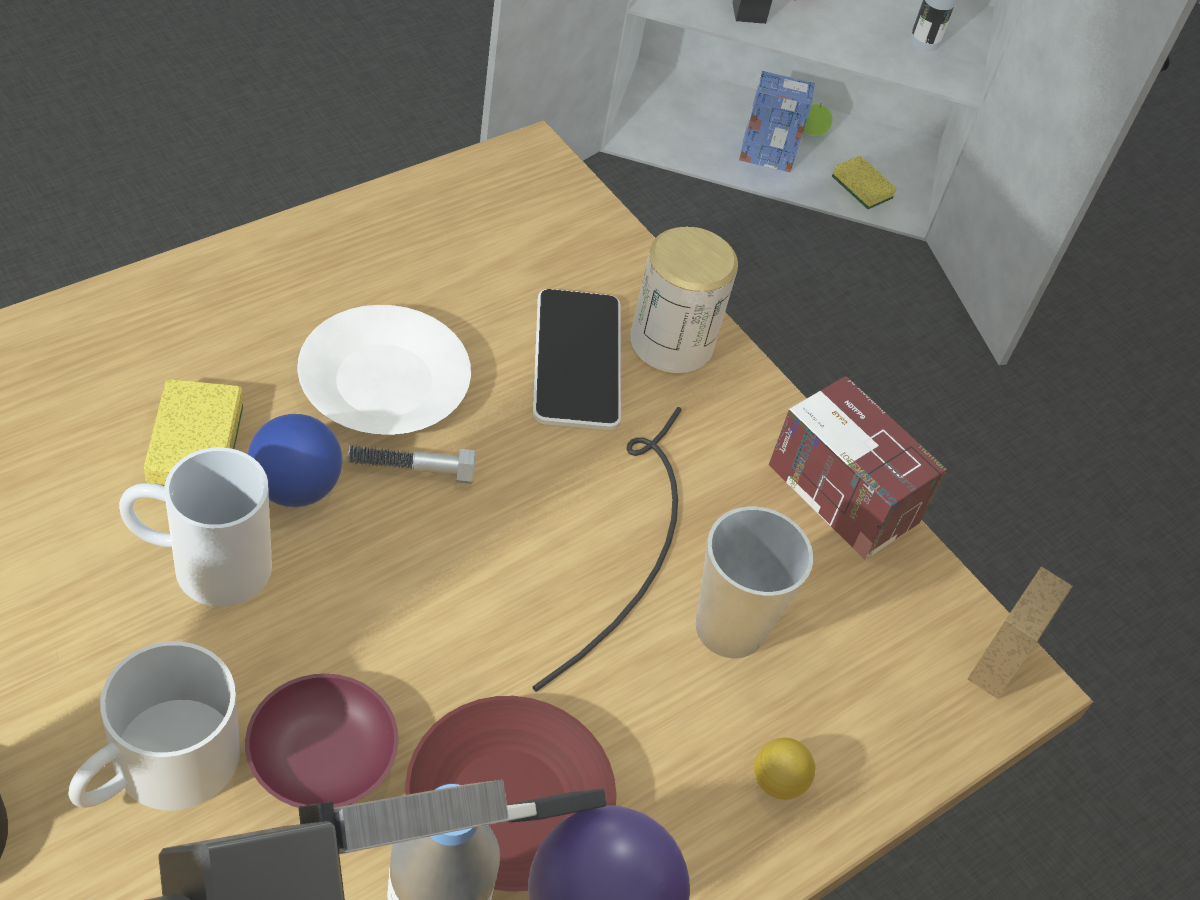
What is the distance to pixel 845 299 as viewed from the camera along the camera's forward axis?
257.0 cm

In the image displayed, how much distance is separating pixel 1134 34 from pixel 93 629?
1.63 meters

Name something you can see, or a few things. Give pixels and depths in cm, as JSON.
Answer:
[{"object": "bottle", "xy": [445, 866], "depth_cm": 83.9}, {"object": "mug", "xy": [207, 549], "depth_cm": 105.4}]

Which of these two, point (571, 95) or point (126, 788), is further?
point (571, 95)

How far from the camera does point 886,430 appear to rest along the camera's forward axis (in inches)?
47.62

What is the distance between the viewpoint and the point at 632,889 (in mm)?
599

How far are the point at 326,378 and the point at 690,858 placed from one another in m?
0.49

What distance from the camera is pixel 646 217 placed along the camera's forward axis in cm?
262.7

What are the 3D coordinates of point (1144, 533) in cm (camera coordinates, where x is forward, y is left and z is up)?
(234.3, -83.5, -12.8)

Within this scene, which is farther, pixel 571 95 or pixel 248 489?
pixel 571 95

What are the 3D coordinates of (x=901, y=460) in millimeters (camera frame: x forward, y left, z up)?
(1192, -235, -8)

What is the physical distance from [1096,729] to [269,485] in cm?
139.8

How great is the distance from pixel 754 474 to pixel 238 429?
1.373ft

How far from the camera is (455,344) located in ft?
4.19

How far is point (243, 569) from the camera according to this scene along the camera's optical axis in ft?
3.56

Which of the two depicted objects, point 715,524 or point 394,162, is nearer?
point 715,524

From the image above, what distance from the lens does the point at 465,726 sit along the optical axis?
1.06 m

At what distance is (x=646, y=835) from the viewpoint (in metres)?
0.61
